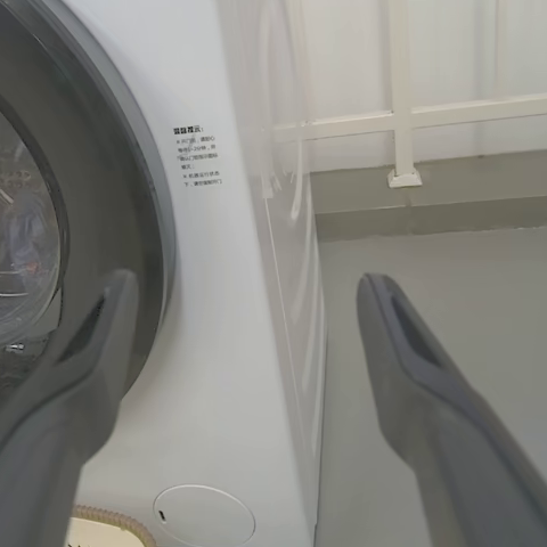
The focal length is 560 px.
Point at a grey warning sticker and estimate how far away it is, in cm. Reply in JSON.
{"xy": [198, 156], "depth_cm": 39.3}
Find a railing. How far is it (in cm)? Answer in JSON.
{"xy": [400, 120], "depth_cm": 112.3}
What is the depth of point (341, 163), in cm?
124.1
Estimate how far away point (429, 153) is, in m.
1.23
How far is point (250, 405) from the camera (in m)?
0.48
